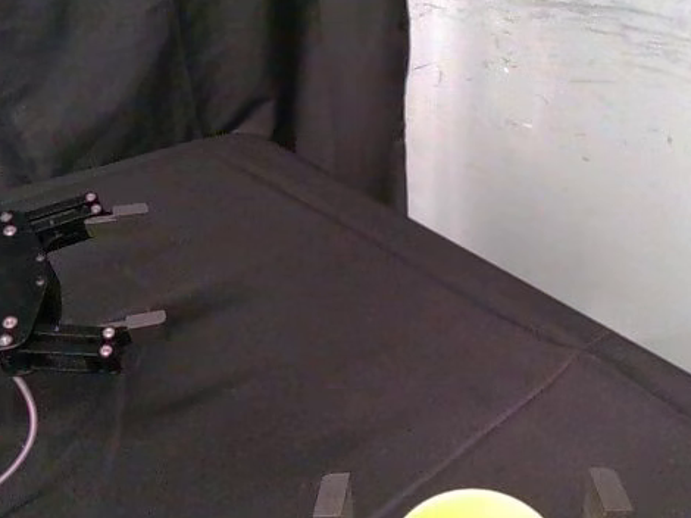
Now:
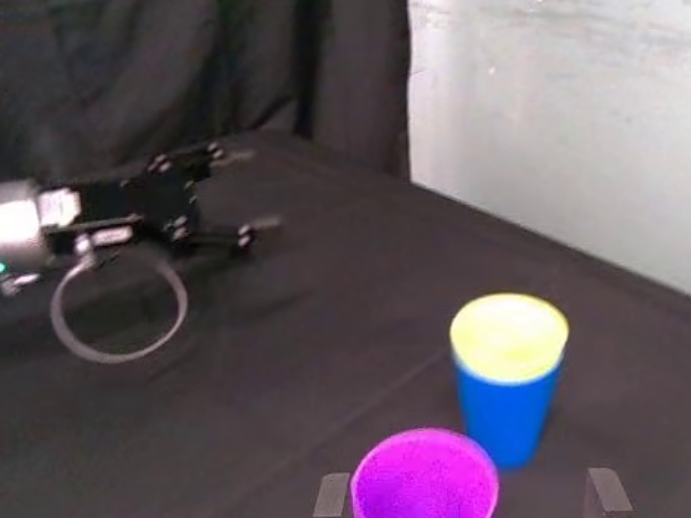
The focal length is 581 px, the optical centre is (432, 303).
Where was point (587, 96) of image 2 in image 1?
[620, 107]
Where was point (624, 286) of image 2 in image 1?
[662, 388]
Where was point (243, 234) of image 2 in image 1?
[108, 339]
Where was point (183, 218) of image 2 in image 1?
[11, 320]
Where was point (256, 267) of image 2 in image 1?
[182, 334]
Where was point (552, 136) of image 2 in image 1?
[575, 152]
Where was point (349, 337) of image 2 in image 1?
[279, 460]
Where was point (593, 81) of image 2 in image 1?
[628, 90]
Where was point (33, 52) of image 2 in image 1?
out of view
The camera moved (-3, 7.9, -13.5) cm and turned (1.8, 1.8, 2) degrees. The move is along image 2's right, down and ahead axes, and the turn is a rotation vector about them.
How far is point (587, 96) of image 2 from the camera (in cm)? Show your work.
In image 1: (620, 107)
Lens distortion: small
With the camera's turn undone = (620, 107) rotated by (-1.8, -1.8, -2) degrees = (592, 123)
Disparity in y = 123 - 96 = 27 px
Pixels from centre = 123 - 303 = -180 px
Depth = (focal length × move down - pixels from centre × move ahead) / disparity = (581 × 7.9 - (-180) × (-13.5)) / 27 = (4589.9 - 2430) / 27 = 2159.9 / 27 = 80.0 cm
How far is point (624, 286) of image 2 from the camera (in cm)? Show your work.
In image 1: (662, 388)
Lens distortion: small
With the camera's turn undone = (662, 388) rotated by (-1.8, -1.8, -2) degrees = (645, 398)
Disparity in y = 398 - 286 = 112 px
Pixels from centre = 398 - 303 = 95 px
Depth = (focal length × move down - pixels from centre × move ahead) / disparity = (581 × 7.9 - 95 × (-13.5)) / 112 = (4589.9 - (-1282.5)) / 112 = 5872.4 / 112 = 52.4 cm
